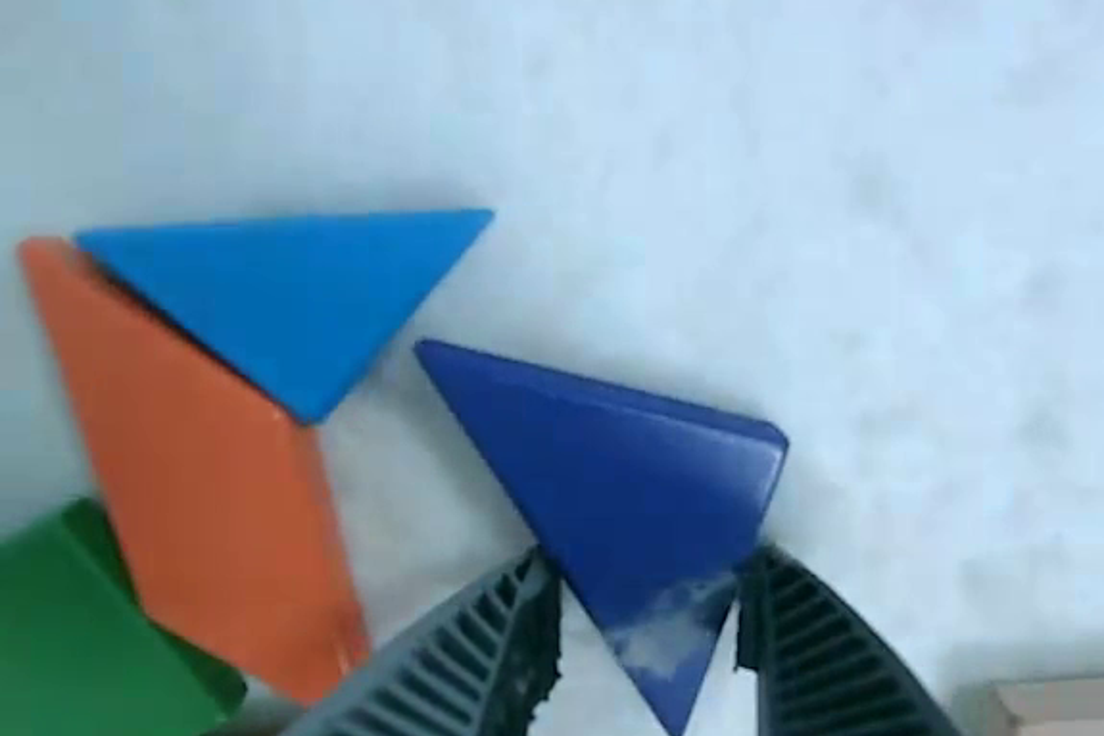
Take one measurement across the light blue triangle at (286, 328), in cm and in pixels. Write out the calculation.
Actual span ≈ 2.2 cm
Edge pixels: (282, 218), (290, 414)
Span in pixels = √((290 - 282)² + (414 - 218)²) = 196 px
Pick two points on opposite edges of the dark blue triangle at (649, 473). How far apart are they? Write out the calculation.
Actual span ≈ 2.9 cm
Edge pixels: (542, 545), (737, 415)
Span in pixels = √((737 - 542)² + (545 - 415)²) = 234 px
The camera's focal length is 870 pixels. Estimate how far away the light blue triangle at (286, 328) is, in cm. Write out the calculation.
Distance from the camera = focal length × actual span / span in pixels = 870 × 2.2 / 196 = 9.8 cm
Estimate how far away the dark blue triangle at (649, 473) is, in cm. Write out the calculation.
Distance from the camera = focal length × actual span / span in pixels = 870 × 2.9 / 234 = 10.8 cm
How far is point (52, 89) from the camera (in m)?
0.097
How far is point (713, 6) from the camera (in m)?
0.097
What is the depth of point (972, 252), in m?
0.106
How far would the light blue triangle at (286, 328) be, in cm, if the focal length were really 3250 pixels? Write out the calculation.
Distance from the camera = focal length × actual span / span in pixels = 3250 × 2.2 / 196 = 36.5 cm
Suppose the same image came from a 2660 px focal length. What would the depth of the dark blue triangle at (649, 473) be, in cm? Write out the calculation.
Distance from the camera = focal length × actual span / span in pixels = 2660 × 2.9 / 234 = 33.0 cm
